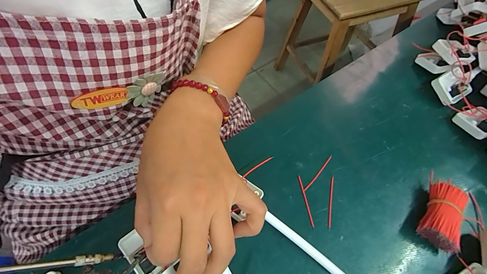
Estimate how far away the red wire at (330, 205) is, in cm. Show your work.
Opposite edges: (332, 176), (329, 228)
Actual size: about 5.5 cm
Apparent size = sqrt((332 - 329)^2 + (228 - 176)^2) = 52 px
Focal length: about 230 px
Depth = focal length * actual size / apparent size = 230 * 5.5 / 52 = 24.3 cm
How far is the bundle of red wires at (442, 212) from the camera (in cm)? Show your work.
Opposite edges: (453, 184), (436, 247)
Actual size: about 6.4 cm
Apparent size = sqrt((453 - 436)^2 + (247 - 184)^2) = 65 px
Depth = focal length * actual size / apparent size = 230 * 6.4 / 65 = 22.6 cm
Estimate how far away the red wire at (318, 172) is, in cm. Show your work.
Opposite edges: (332, 155), (304, 190)
Actual size: about 4.9 cm
Apparent size = sqrt((332 - 304)^2 + (190 - 155)^2) = 45 px
Depth = focal length * actual size / apparent size = 230 * 4.9 / 45 = 25.0 cm
